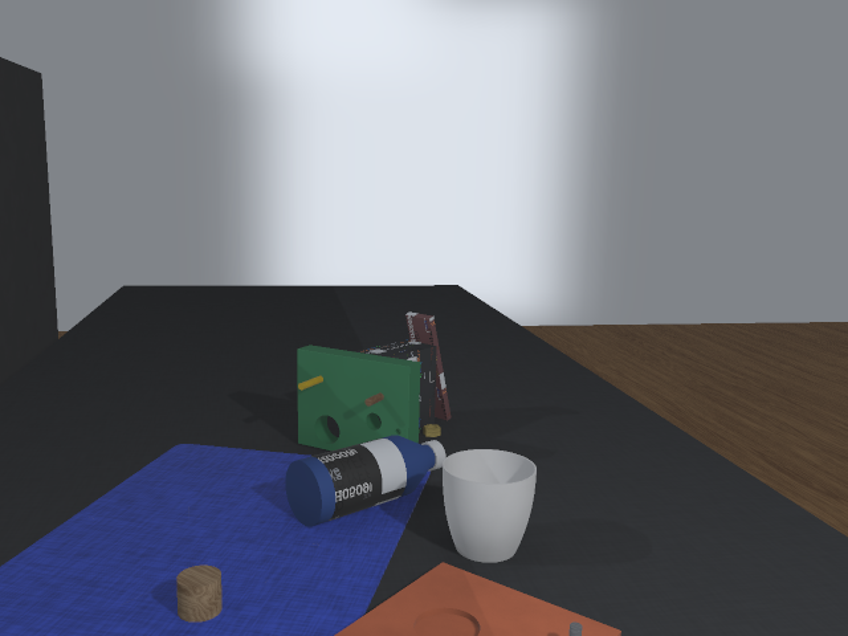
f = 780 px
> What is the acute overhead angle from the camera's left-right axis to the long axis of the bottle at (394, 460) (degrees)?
41
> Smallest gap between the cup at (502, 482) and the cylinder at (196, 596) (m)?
0.195
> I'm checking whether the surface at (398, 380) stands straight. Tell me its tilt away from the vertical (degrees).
0
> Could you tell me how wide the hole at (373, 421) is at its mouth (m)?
0.020
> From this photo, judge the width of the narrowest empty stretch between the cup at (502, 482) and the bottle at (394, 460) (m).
0.065
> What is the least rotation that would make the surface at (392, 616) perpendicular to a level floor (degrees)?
90
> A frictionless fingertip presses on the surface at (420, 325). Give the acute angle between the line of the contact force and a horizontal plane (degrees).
16
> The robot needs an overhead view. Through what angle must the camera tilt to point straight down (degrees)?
79
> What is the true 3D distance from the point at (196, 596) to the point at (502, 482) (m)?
0.288
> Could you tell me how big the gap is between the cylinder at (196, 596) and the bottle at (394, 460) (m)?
0.127
